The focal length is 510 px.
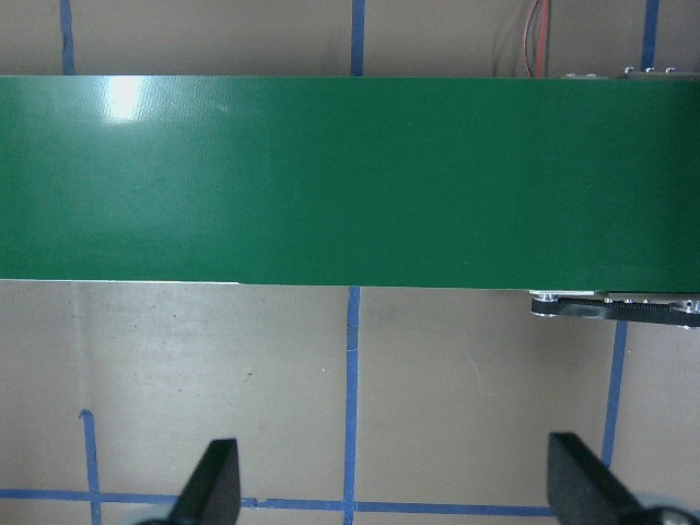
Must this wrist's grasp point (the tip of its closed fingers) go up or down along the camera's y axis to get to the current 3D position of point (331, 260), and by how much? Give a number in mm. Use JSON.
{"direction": "up", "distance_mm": 59}

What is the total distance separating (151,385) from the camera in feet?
1.517

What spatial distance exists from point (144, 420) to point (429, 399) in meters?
0.263

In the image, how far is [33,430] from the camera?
47.1 cm

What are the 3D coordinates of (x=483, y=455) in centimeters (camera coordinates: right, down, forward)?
(11.8, 18.1, 46.6)

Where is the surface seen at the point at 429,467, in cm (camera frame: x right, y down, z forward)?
(6.8, 19.4, 46.9)

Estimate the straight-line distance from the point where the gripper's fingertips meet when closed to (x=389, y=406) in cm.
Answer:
31.0

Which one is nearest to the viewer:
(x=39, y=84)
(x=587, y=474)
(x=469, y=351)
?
(x=587, y=474)

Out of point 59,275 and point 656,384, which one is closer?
point 59,275

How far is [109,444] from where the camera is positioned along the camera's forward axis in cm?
47.2

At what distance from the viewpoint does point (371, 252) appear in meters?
0.364

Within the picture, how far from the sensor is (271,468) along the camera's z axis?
47.3 cm

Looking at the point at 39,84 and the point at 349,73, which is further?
the point at 349,73

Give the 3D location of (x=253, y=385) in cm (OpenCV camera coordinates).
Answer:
(-9.4, 11.5, 46.0)

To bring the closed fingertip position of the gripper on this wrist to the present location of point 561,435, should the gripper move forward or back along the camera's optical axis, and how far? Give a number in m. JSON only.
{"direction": "back", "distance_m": 0.019}

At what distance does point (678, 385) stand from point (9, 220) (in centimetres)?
56.6

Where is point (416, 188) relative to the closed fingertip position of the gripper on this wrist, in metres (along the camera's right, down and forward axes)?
(0.031, -0.110, 0.197)

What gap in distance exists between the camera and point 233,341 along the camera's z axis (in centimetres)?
45.4

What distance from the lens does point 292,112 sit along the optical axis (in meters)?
0.350

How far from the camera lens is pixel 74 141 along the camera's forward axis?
1.177ft

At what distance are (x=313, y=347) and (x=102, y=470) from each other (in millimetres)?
237

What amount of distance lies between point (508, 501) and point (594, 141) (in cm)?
33.3

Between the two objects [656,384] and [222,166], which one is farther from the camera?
[656,384]

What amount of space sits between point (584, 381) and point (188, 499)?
0.421m

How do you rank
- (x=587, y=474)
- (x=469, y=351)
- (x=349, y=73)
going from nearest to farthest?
(x=587, y=474), (x=349, y=73), (x=469, y=351)

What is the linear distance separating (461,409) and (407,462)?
0.232 feet

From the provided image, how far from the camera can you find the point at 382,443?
466 mm
